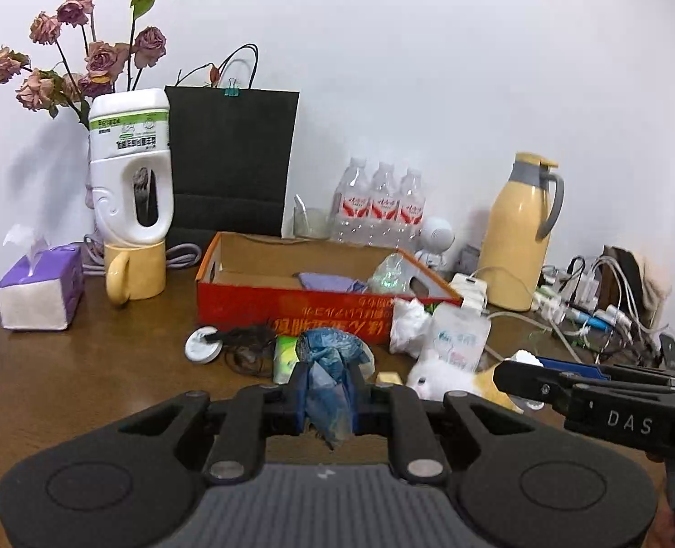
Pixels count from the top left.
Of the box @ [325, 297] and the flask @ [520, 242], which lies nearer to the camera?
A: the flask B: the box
B
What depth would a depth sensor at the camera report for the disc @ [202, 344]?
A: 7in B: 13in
B
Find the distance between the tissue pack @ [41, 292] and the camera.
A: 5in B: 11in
B
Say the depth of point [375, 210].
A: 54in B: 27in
B
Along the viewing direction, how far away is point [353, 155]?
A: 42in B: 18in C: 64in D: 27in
D
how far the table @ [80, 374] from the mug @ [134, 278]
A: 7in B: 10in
A
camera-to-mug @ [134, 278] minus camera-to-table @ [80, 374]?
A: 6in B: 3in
A
